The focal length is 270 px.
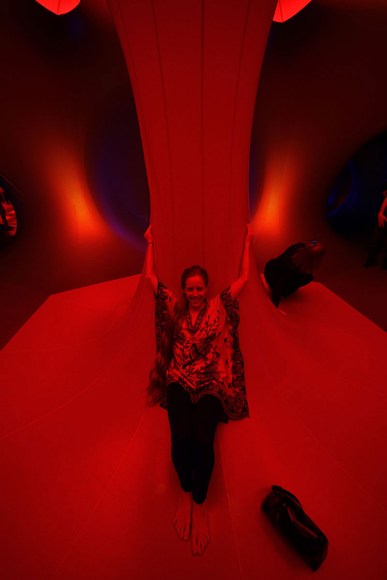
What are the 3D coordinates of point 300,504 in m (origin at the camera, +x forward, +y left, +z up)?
(0.95, -0.37, -0.74)

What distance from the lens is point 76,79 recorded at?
2729 mm

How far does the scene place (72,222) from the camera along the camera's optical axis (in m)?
3.23

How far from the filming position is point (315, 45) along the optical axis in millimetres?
2625

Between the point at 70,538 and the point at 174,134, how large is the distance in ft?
4.86

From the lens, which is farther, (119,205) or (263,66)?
(119,205)

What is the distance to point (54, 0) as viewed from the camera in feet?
7.73

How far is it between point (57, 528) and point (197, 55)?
66.1 inches

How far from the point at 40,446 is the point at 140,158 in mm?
3317

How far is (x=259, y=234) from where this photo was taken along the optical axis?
3.47 meters

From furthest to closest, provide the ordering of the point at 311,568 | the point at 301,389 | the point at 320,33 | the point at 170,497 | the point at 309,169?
the point at 309,169 → the point at 320,33 → the point at 301,389 → the point at 170,497 → the point at 311,568

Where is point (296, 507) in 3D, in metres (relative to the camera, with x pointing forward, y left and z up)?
(0.89, -0.34, -0.71)

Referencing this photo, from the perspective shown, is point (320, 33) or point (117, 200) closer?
point (320, 33)

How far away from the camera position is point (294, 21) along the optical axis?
2.54 metres

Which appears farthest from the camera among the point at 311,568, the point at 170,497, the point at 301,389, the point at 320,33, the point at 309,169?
the point at 309,169

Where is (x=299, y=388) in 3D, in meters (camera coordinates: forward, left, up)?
(1.30, -0.51, -0.47)

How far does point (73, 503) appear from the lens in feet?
3.23

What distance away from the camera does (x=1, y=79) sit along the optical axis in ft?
8.12

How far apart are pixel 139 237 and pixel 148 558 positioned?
3217mm

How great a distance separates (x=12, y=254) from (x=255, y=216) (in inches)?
119

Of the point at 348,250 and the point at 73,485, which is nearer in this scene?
the point at 73,485

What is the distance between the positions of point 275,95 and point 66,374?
338cm

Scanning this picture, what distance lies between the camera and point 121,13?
0.94 metres
